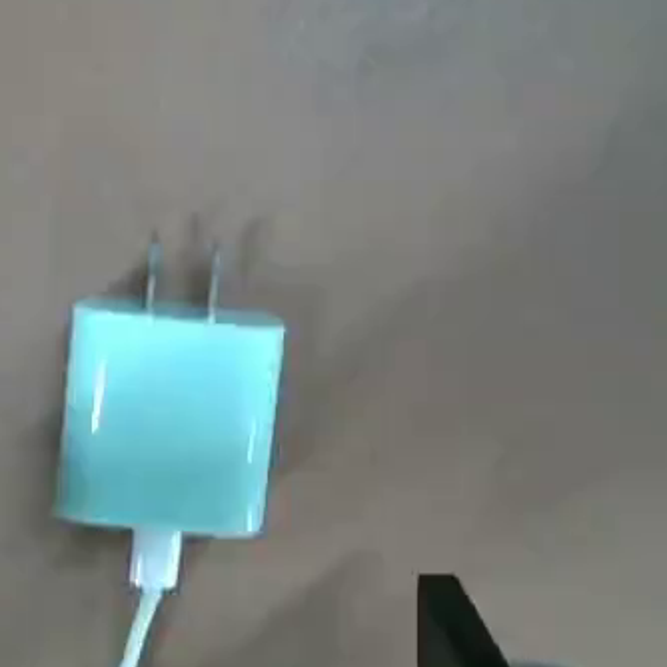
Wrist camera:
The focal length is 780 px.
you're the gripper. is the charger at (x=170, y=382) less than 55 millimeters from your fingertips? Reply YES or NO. YES
